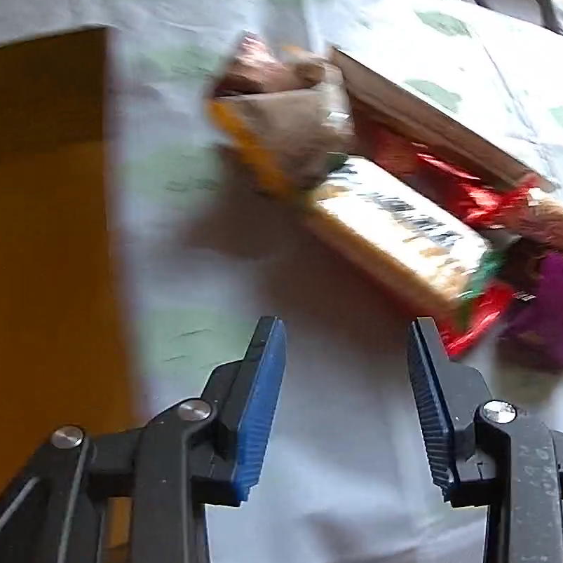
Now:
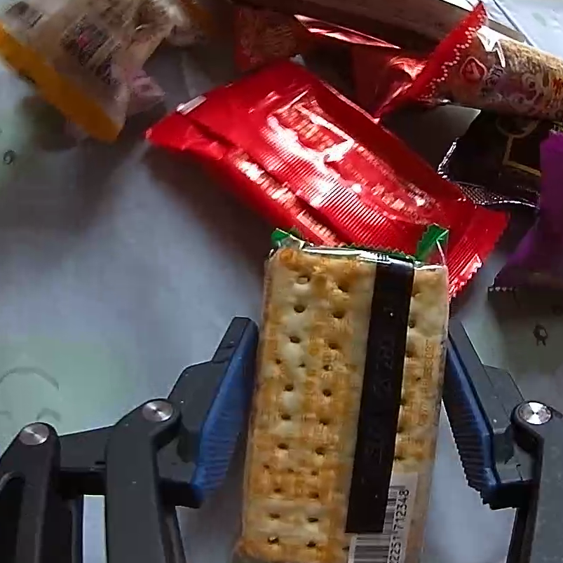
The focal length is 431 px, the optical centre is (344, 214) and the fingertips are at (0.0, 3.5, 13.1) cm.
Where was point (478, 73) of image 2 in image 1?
[524, 216]
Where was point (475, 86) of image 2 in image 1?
[520, 223]
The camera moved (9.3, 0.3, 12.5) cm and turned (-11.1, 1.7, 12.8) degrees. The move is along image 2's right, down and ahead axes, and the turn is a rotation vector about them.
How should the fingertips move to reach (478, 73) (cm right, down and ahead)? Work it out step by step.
Match in image 1: (524, 216)
Lens distortion: too large to triangulate
Depth ≈ 13.3 cm
Right of the camera ≈ 4.4 cm
Down from the camera ≈ -4.7 cm
Offset = (right, down, depth) - fingertips = (4.4, -4.7, 13.3) - (0.0, 3.5, 13.1) = (4.4, -8.2, 0.2) cm
If I closed now, would that point be between the fingertips? no
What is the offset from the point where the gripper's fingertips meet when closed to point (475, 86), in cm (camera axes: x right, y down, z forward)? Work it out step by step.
Match in image 1: (520, 223)
Lens distortion: too large to triangulate
Depth ≈ 13.6 cm
Right of the camera ≈ 4.4 cm
Down from the camera ≈ -4.3 cm
Offset = (right, down, depth) - fingertips = (4.4, -4.3, 13.6) - (0.0, 3.5, 13.1) = (4.4, -7.8, 0.5) cm
If I closed now, would that point be between the fingertips? no
